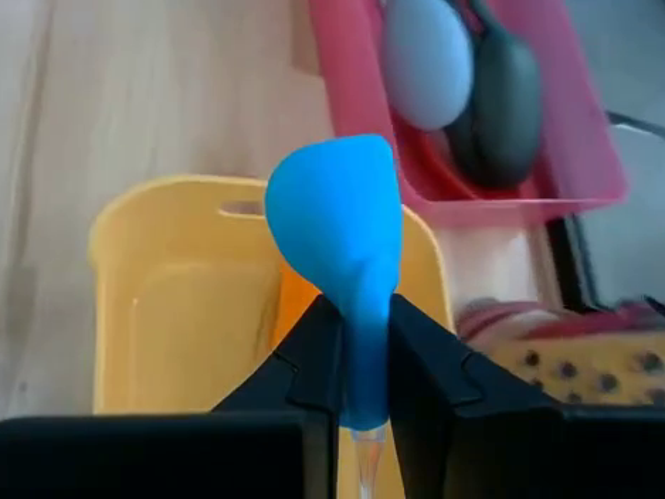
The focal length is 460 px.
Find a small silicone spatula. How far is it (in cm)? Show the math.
Pixel: (332, 194)
Edge pixels: (321, 143), (372, 427)
Apparent size = √((372 - 321)² + (427 - 143)²) = 289 px
Actual size ≈ 5.8 cm
Depth = focal length · actual size / apparent size = 460 · 5.8 / 289 = 9.2 cm
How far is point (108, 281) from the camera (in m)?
0.18
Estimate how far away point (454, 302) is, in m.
0.30
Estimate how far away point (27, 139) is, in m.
0.23
